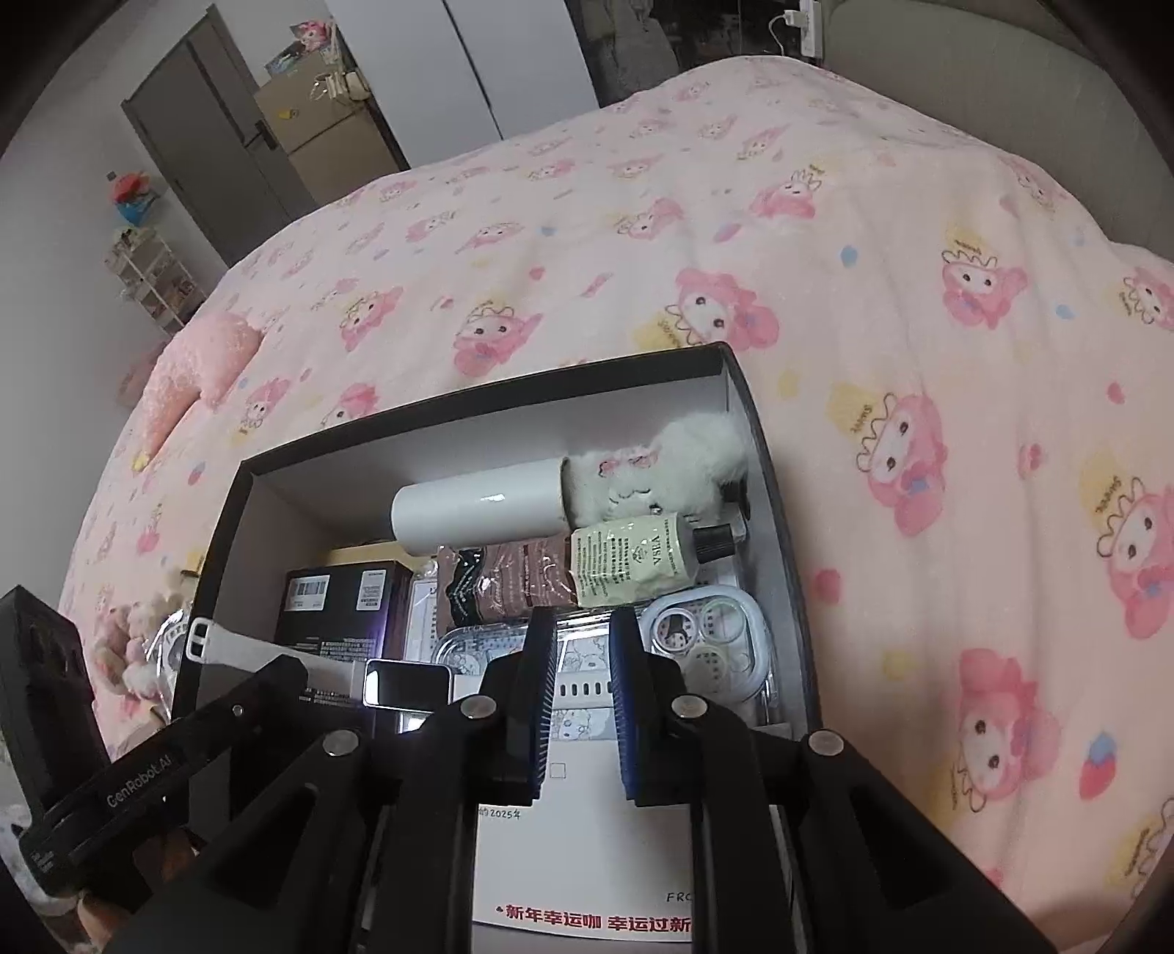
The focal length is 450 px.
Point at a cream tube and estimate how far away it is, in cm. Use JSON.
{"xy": [632, 562], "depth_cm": 17.9}
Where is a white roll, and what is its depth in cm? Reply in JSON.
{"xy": [478, 507], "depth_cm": 22.3}
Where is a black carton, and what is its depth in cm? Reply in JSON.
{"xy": [338, 595], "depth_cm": 24.0}
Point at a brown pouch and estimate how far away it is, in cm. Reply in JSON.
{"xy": [507, 580], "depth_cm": 19.9}
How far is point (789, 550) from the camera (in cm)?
12.8
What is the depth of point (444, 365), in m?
0.350
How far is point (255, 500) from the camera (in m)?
0.242
